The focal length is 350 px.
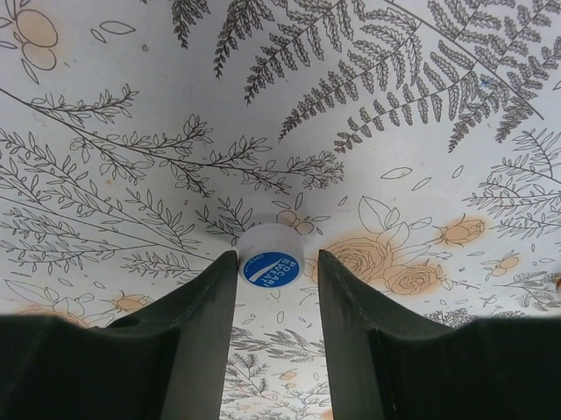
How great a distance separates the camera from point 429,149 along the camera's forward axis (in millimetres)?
133

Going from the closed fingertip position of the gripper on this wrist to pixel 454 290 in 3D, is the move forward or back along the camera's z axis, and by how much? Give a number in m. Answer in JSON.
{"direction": "forward", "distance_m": 0.050}

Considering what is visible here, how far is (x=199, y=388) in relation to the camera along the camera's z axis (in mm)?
79

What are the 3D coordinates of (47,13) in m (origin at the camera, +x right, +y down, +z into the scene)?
(-0.064, -0.055, 0.093)

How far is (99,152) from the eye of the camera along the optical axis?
0.123 meters

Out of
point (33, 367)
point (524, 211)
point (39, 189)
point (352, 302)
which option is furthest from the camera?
point (524, 211)

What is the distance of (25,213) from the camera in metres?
0.138

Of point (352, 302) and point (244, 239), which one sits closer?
point (352, 302)

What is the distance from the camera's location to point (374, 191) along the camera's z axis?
14.5cm

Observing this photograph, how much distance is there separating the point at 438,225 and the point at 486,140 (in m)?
0.045

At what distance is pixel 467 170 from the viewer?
0.464 ft

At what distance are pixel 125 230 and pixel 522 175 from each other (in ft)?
0.565

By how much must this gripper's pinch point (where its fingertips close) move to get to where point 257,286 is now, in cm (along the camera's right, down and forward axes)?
(-0.9, 1.4, 1.0)

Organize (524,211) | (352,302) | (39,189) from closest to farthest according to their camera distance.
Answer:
(352,302) → (39,189) → (524,211)

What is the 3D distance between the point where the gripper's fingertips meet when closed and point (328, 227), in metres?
0.028

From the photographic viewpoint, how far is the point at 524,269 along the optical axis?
7.57 inches

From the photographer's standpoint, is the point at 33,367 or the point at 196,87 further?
the point at 196,87

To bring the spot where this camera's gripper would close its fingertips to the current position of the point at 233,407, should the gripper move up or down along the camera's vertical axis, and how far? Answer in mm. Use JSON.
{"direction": "down", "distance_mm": 146}

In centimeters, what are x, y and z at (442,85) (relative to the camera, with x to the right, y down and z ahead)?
(5.5, -4.4, 11.6)

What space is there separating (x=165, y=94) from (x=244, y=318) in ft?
0.446

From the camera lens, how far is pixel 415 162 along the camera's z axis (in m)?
0.137

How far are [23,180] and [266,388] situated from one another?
0.741ft

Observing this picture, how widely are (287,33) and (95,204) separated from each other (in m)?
0.098

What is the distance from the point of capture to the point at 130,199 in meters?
0.138

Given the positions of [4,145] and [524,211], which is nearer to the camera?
[4,145]

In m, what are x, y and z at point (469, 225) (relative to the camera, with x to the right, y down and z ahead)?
(0.090, 0.005, 0.164)

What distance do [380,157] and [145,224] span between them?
101 millimetres
